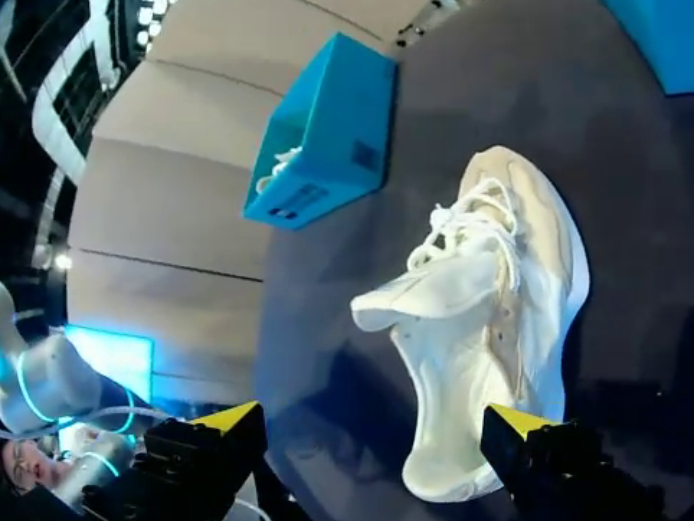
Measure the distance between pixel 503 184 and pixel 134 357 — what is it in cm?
197.2

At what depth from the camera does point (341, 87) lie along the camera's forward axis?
0.440m

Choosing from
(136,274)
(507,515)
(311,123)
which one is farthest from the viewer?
(136,274)

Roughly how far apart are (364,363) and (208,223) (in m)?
1.621

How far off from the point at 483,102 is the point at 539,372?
1.053 ft

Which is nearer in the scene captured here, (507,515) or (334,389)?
(507,515)

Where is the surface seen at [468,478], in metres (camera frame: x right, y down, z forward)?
(0.070, 0.127, 0.134)

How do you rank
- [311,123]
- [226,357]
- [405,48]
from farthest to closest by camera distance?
1. [226,357]
2. [405,48]
3. [311,123]

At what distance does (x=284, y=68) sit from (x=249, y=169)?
91.5 centimetres

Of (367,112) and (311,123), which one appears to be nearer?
(311,123)

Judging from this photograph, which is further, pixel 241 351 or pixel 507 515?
pixel 241 351

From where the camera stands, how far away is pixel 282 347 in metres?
0.695

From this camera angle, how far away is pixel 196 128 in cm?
161.5

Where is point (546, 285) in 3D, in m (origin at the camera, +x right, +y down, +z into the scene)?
(0.132, 0.013, 0.170)

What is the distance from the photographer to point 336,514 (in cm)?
38.8

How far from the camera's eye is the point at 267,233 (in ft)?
6.270

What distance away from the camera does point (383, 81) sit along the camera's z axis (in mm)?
491

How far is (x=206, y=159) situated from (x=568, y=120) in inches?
71.53

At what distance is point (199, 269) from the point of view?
5.740 ft

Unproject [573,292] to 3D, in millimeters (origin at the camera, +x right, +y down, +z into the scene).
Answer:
(165, 19, 176)

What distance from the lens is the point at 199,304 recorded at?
5.798 ft

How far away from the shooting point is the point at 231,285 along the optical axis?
6.083 ft

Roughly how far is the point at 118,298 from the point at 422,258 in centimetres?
200.3
